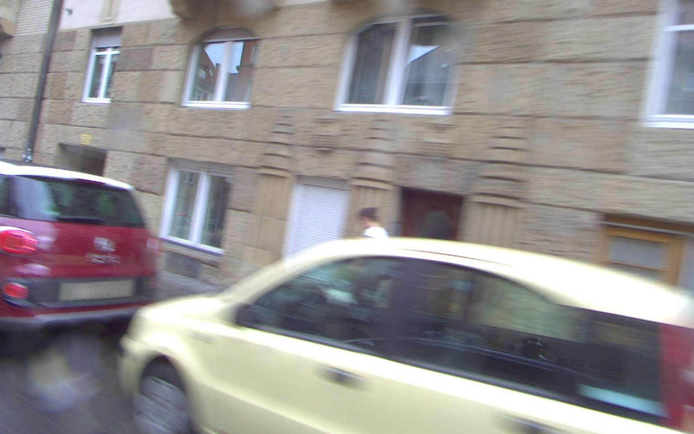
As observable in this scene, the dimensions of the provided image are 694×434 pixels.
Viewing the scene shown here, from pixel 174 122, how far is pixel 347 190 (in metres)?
4.38

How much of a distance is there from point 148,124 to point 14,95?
6229 millimetres

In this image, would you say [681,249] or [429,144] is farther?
[429,144]

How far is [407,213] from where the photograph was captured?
720 centimetres

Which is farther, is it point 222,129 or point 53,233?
point 222,129

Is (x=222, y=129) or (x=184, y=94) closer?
(x=222, y=129)

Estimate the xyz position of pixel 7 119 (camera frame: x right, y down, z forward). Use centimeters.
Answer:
(-977, -268, 1321)

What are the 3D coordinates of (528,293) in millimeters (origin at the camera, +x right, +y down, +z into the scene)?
(756, 308, 1929)

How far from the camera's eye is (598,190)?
559 centimetres

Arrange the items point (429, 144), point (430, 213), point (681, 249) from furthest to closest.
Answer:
point (430, 213) > point (429, 144) > point (681, 249)

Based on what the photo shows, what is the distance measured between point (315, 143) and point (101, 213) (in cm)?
402

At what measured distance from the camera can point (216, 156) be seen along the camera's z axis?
880cm

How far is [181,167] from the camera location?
9.61 meters

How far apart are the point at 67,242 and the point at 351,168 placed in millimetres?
4295

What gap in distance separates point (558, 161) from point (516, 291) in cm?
441

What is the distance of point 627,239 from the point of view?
5557mm

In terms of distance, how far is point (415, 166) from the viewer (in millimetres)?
6739

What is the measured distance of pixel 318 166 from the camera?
7.60 meters

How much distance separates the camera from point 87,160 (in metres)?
13.0

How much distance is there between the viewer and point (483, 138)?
20.8 ft

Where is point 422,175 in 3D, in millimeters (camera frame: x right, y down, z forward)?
(1088, -572, 6696)

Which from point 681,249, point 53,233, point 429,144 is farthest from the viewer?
point 429,144

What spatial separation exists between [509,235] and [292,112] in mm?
4157
